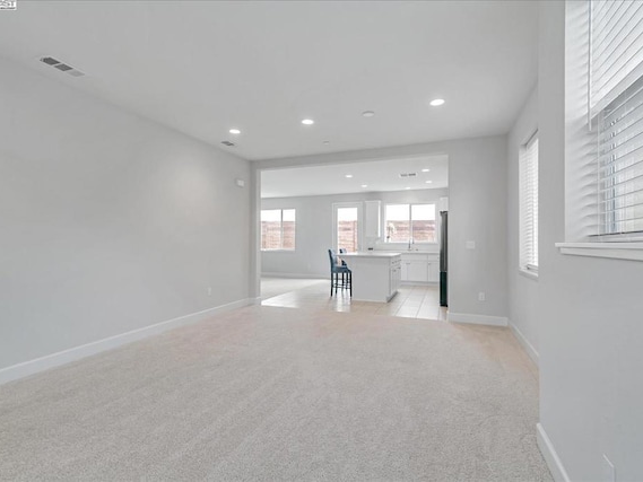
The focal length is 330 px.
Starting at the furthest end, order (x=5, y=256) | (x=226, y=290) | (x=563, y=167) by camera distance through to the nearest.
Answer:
1. (x=226, y=290)
2. (x=5, y=256)
3. (x=563, y=167)

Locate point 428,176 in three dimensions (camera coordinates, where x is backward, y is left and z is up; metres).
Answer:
(-7.44, -2.44, 1.46)

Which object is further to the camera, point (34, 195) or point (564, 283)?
point (34, 195)

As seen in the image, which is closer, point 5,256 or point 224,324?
point 5,256

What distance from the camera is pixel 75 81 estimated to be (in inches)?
119

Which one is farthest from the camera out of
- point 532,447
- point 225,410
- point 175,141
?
point 175,141

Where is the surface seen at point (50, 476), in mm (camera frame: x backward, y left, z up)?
(-1555, 1295, -1127)

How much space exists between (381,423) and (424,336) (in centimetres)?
211

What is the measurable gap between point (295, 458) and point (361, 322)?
3.02 metres

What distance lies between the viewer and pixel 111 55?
260 centimetres

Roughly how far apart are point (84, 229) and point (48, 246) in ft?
1.19

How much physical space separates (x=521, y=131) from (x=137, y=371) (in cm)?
456

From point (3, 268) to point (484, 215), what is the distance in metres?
5.23

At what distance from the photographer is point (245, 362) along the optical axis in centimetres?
305

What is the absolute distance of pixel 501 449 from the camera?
5.85 feet

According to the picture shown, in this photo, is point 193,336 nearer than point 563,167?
No

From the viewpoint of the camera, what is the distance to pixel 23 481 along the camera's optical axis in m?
1.53

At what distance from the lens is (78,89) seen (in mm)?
3166

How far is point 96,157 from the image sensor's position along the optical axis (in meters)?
3.35

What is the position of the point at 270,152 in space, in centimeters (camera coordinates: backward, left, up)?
(-542, 85, 146)

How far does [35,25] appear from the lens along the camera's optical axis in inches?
87.6

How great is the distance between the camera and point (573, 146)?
1.41m

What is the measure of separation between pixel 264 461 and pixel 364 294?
15.7 feet
